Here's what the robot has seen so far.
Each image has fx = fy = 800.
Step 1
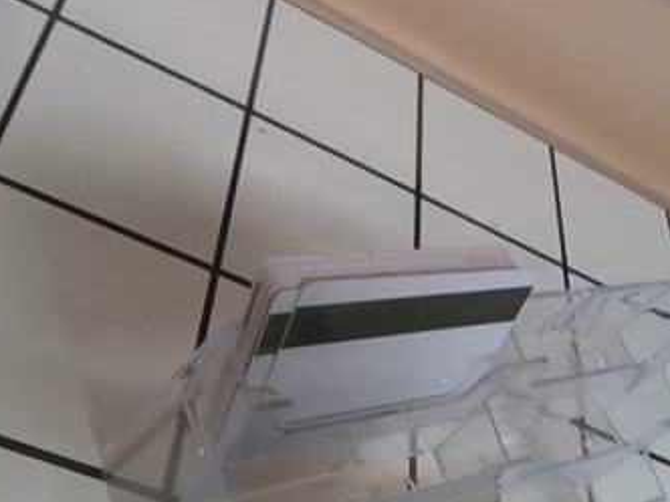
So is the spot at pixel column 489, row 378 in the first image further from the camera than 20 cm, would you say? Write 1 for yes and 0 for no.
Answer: 1
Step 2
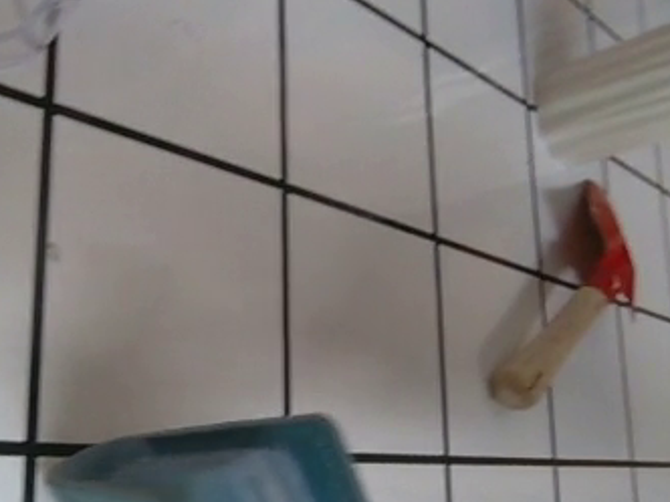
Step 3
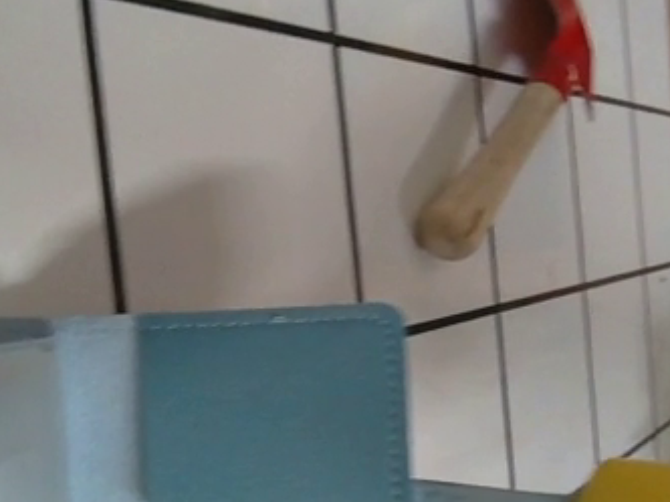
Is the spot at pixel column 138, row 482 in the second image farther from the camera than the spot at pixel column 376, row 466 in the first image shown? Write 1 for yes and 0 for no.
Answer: 0
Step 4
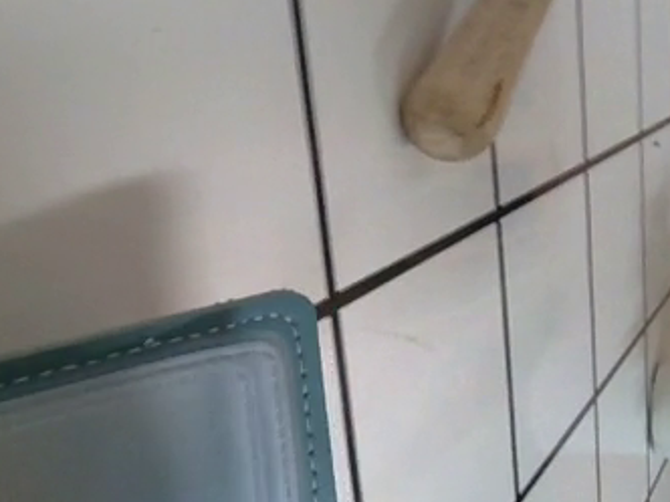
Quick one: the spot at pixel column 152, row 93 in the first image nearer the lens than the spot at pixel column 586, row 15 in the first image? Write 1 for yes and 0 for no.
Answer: 1
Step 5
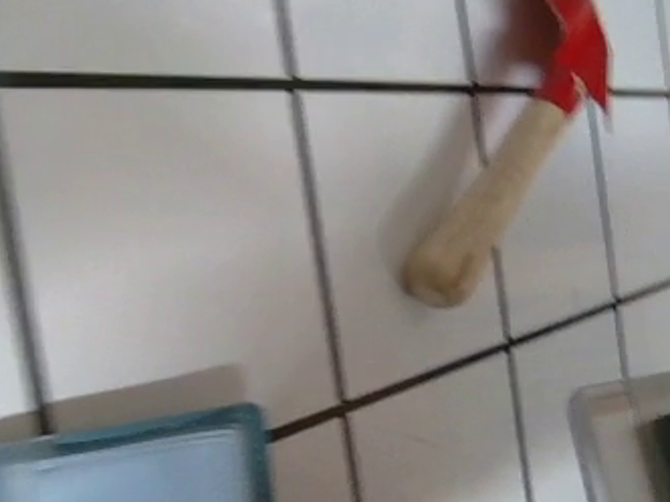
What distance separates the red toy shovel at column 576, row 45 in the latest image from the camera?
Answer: Approximately 32.5 cm
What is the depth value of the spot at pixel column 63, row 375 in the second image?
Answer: Approximately 21.5 cm
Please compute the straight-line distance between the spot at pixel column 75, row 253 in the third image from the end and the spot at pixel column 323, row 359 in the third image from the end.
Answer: Approximately 6.2 cm
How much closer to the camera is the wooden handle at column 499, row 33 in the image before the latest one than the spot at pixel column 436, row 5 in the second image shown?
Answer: 21.8 cm
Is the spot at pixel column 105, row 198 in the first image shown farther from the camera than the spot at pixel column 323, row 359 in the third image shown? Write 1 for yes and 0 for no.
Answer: 1
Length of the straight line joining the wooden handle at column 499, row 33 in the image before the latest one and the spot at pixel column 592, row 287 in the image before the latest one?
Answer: Approximately 18.0 cm
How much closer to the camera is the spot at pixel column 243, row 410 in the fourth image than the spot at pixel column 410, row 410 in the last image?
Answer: 16.0 cm
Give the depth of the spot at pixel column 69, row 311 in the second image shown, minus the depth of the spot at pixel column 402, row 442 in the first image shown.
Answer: -10.9 cm
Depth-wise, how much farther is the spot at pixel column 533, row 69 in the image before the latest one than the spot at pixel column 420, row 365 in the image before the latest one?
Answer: Approximately 7.4 cm
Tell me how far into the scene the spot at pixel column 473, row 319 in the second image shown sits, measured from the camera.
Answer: Approximately 38.7 cm
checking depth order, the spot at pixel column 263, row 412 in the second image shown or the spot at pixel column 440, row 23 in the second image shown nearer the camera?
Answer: The spot at pixel column 263, row 412 in the second image shown
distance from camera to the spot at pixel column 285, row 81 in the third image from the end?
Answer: Approximately 24.6 cm
